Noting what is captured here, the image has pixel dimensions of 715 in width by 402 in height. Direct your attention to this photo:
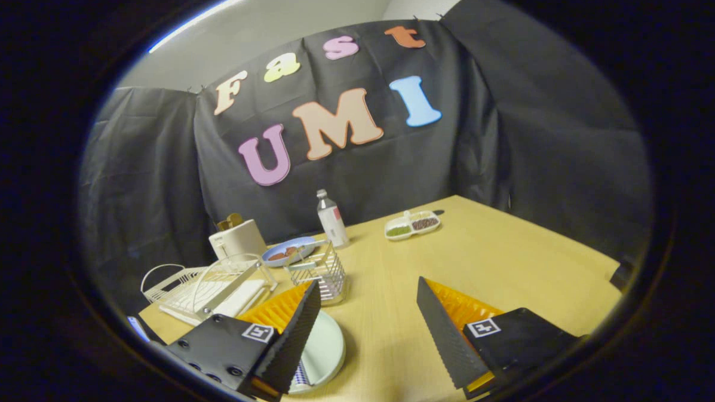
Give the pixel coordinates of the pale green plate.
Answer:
(325,349)

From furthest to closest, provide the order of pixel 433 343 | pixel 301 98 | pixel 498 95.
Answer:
pixel 301 98 > pixel 498 95 > pixel 433 343

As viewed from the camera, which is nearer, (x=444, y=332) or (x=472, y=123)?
(x=444, y=332)

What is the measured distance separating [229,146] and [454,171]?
3.933ft

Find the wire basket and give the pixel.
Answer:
(319, 275)

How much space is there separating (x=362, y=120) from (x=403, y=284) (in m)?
0.783

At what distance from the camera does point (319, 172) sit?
2.947ft

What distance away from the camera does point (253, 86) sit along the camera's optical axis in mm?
870

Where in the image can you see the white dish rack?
[204, 290]

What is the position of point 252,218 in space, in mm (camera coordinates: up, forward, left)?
(-105, 978, 584)

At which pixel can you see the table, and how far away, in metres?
[491,264], 0.253 metres

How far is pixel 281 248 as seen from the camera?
672 mm

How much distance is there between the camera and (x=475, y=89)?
2.117ft

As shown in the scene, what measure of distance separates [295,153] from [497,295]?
95.3cm

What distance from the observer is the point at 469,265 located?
10.94 inches

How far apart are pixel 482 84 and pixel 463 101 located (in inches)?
7.37

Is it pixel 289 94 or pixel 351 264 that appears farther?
pixel 289 94

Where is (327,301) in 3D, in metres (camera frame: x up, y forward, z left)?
(-0.186, 0.275, 0.051)

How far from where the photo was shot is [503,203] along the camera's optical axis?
2.348 feet

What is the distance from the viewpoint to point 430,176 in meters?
0.779

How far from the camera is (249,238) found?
62.2cm
